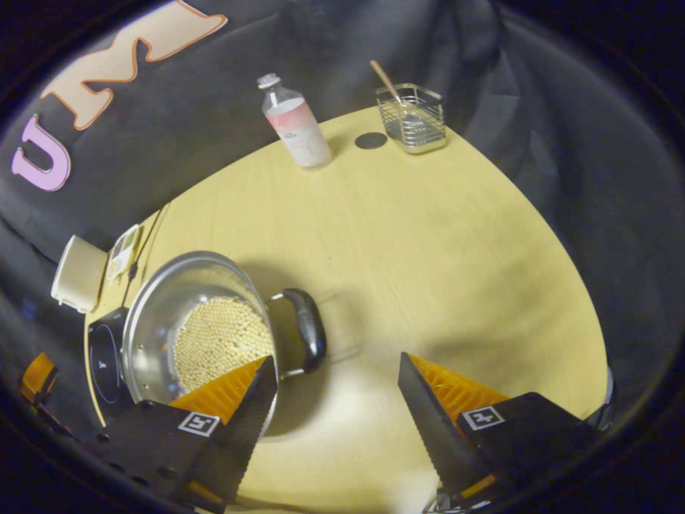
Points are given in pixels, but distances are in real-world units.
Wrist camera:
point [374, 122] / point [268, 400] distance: 500 millimeters
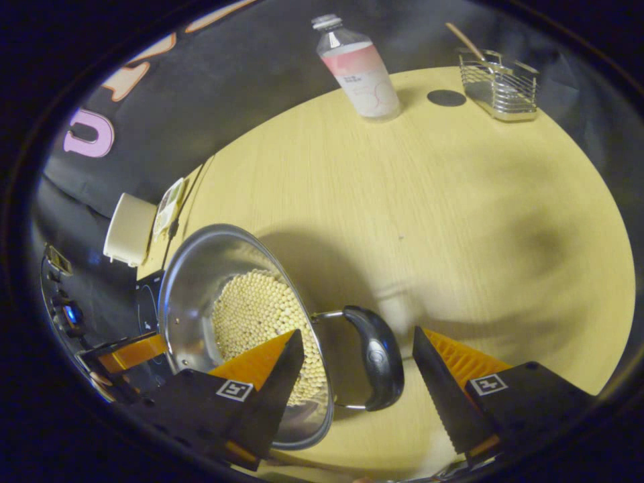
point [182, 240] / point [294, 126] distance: 356 millimeters
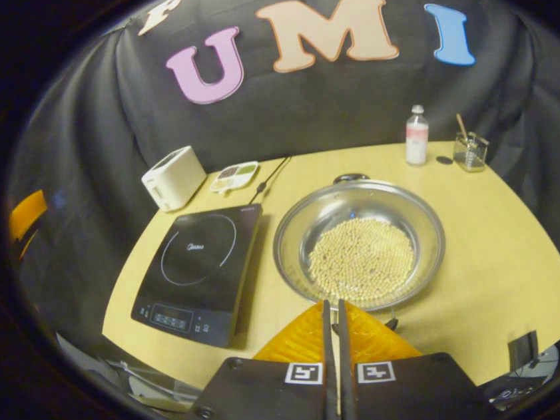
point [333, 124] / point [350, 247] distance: 474 millimeters
